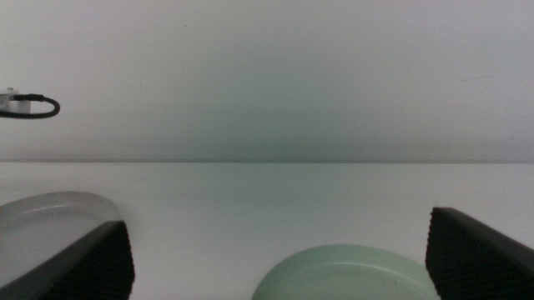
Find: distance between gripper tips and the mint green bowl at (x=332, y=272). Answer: Close to 300 mm.
